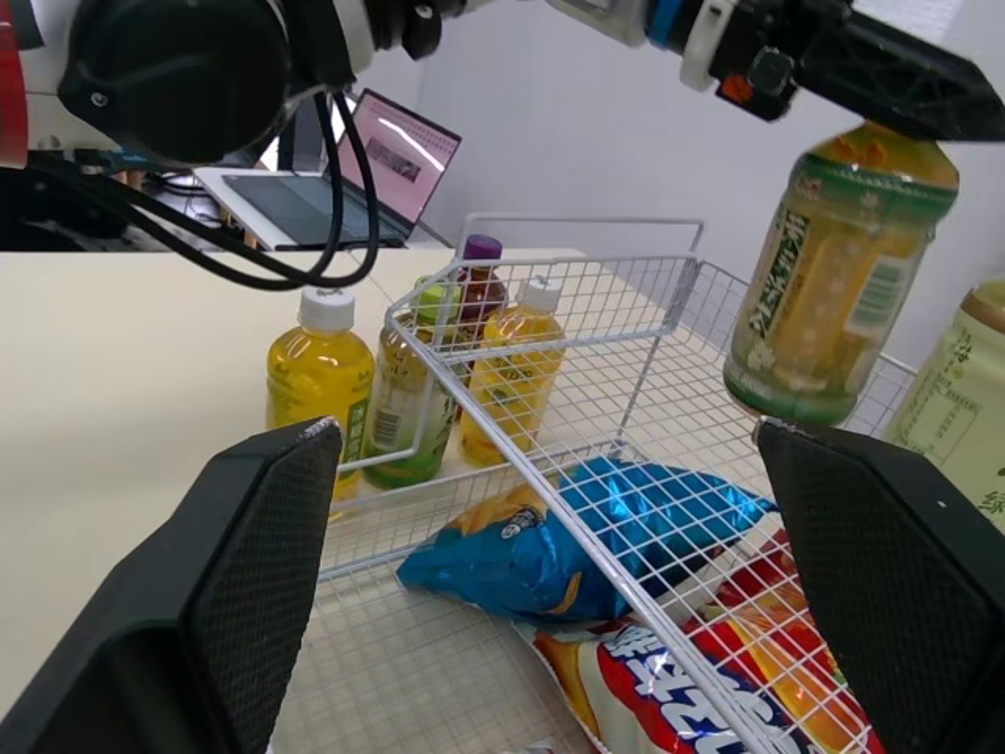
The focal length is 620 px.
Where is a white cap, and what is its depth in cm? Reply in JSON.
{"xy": [325, 310], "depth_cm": 36.1}
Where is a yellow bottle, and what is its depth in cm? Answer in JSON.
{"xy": [319, 362], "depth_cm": 36.7}
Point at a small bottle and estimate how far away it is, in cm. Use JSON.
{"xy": [399, 385], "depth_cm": 41.8}
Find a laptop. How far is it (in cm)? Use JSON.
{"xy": [410, 150], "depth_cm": 117.1}
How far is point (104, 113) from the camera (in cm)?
20.1
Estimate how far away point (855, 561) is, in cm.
7.6
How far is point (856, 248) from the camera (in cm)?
22.1
